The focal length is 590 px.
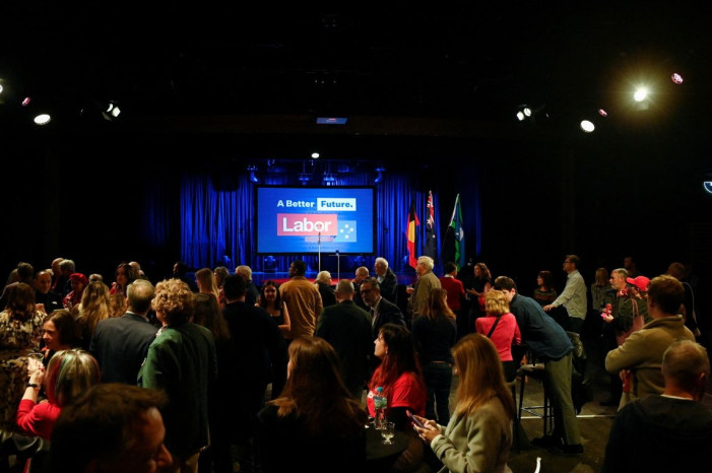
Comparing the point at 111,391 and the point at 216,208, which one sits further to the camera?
the point at 216,208

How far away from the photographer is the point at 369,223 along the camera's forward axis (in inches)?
632

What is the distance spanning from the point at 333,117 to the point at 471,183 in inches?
169

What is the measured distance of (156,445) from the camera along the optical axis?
1155 mm

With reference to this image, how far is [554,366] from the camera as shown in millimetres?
4825

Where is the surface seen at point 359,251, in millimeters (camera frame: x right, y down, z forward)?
(81, 398, 15974)

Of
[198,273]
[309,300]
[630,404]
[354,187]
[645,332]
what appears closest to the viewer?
[630,404]

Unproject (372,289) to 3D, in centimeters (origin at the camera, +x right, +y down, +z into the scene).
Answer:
(15, 50, 555)

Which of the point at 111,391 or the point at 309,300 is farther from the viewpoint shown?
the point at 309,300

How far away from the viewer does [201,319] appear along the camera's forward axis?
12.5ft

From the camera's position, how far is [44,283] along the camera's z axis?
19.8 ft

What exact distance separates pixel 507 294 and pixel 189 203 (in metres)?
14.2

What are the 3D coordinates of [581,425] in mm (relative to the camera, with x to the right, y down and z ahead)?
(2148, 1805, 5619)

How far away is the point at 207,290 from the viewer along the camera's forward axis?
4.84 metres

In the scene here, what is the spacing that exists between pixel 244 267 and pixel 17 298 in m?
2.81

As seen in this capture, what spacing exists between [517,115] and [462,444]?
852 centimetres

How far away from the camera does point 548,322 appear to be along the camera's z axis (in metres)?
4.85

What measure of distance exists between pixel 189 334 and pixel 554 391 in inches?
123

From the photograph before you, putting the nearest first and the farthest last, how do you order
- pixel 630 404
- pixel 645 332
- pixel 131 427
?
1. pixel 131 427
2. pixel 630 404
3. pixel 645 332

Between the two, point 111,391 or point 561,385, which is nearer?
point 111,391

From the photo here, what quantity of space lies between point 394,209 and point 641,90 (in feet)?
36.5

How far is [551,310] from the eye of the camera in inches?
280

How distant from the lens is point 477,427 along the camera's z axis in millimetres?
2394
